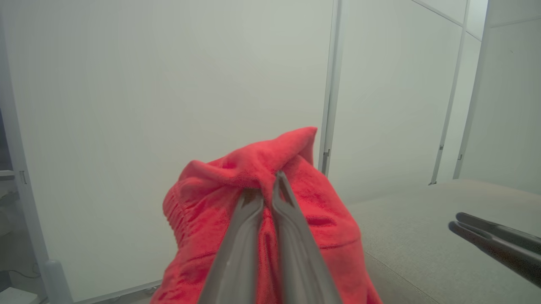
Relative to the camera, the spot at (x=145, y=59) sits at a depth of 0.548 m.
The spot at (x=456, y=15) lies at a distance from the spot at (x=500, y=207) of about 1.196 m.
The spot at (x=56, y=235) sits 0.535 m from the camera.
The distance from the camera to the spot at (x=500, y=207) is 0.672 m.
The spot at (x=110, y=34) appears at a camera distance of 0.498 m.
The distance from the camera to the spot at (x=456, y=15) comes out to 1.164 m.
